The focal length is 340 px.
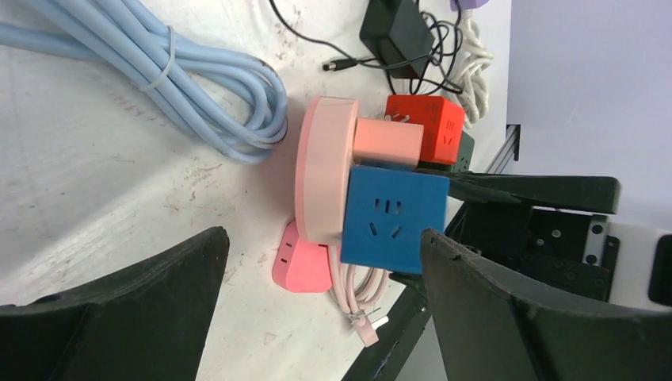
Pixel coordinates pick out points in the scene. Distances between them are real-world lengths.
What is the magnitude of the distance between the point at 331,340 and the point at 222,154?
0.792 ft

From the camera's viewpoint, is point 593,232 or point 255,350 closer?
point 593,232

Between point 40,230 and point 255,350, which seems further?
point 255,350

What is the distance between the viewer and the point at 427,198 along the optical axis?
7.92 inches

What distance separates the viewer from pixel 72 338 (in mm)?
63

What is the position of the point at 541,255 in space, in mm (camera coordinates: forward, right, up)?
(236, 144, -42)

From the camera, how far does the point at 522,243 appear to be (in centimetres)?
24.6

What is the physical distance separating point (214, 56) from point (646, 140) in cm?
78.9

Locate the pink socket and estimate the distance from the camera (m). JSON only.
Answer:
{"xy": [321, 175], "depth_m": 0.193}

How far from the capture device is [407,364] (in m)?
0.531

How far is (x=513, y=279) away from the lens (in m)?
0.088

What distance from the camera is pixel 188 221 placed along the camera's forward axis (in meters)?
0.204

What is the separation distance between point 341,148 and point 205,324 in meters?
0.112

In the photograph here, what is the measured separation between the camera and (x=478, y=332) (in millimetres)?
87

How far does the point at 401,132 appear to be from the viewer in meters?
0.216

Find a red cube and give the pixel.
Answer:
[423, 128]

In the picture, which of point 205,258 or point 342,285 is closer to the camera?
point 205,258

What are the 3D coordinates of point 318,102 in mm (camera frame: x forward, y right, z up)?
(207, -9, 55)

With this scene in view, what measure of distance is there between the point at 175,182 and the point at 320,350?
23.1 cm
